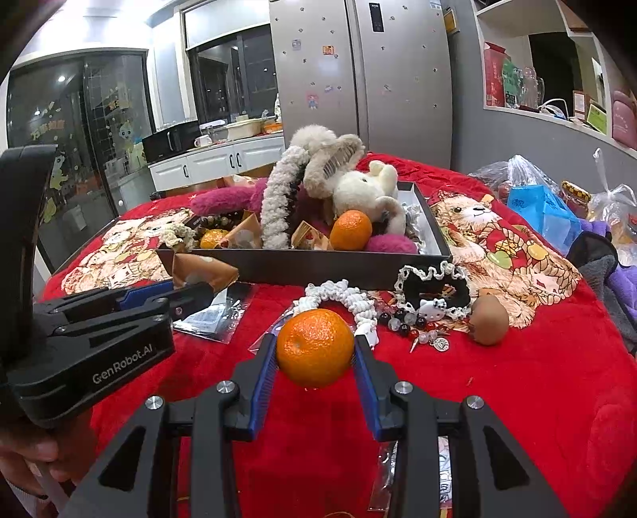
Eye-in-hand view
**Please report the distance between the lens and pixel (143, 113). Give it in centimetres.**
Estimated at 152.6 centimetres.

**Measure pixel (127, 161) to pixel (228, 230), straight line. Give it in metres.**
It comes to 2.437 metres.

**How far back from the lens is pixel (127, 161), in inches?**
65.5 inches.

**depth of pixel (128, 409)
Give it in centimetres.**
Roughly 12.7 centimetres.

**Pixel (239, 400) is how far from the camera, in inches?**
I'd say 2.8 inches.

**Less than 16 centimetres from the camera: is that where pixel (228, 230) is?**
no

